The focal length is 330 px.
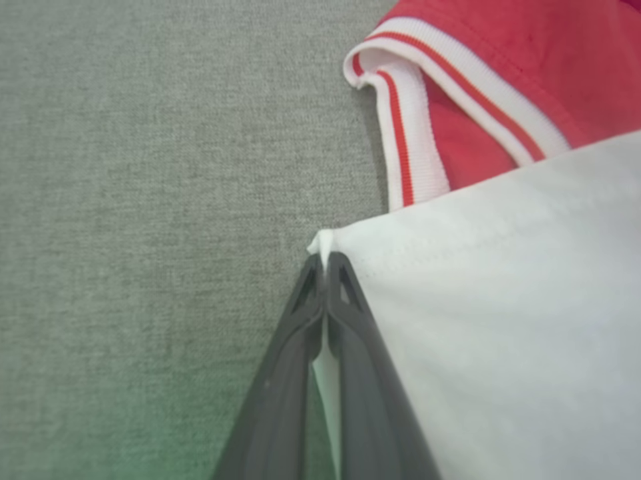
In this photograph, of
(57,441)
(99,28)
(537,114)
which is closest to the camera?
(57,441)

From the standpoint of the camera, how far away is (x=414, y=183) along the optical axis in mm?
105

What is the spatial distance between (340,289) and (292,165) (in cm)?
4.8

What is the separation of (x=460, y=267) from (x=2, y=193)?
0.15 m

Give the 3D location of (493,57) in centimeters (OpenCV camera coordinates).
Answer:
(5.8, -6.1, 10.7)

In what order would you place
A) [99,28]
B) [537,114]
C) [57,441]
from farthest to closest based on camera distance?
[99,28] → [537,114] → [57,441]

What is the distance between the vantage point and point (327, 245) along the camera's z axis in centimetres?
9.9

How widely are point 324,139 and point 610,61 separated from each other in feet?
0.33

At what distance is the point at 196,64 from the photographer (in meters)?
0.12

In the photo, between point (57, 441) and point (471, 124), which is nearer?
point (57, 441)

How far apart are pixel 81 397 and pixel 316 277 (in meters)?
0.07

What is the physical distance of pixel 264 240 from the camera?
102 millimetres

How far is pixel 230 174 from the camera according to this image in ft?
0.35

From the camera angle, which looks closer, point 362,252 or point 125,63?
point 362,252

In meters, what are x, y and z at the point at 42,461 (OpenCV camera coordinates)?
(-0.075, 0.060, 0.079)

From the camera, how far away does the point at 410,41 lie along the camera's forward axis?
0.356ft

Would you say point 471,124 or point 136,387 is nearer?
point 136,387

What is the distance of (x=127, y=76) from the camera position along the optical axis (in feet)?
0.39

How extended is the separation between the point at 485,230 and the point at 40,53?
0.18m

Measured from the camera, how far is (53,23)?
0.419 ft

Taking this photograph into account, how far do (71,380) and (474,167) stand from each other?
13.8cm

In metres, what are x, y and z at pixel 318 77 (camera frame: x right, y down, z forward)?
(-0.001, -0.062, 0.125)

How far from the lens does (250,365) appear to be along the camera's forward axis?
9.1 centimetres
